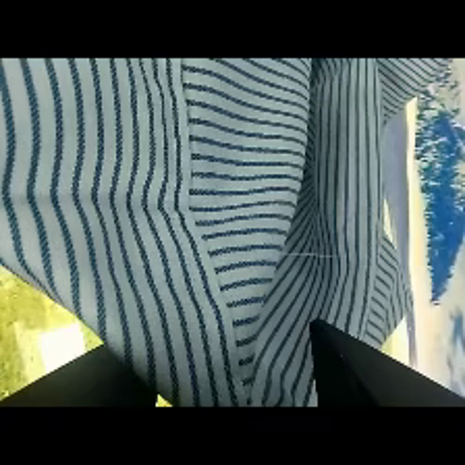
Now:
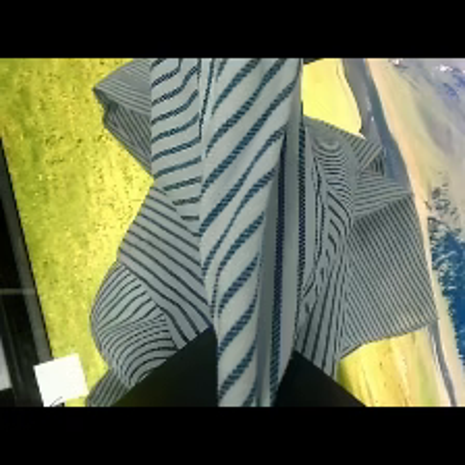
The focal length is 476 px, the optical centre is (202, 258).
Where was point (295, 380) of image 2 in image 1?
on the gripper
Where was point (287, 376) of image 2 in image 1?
on the gripper
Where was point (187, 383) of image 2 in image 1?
on the gripper
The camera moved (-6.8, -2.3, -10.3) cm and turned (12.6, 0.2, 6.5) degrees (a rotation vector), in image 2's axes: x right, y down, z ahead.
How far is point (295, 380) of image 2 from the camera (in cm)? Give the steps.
In image 1: it moves with the camera, so can't triangulate
Depth ≈ 11.3 cm
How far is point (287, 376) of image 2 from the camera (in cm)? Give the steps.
In image 1: it moves with the camera, so can't triangulate
Depth ≈ 11.6 cm
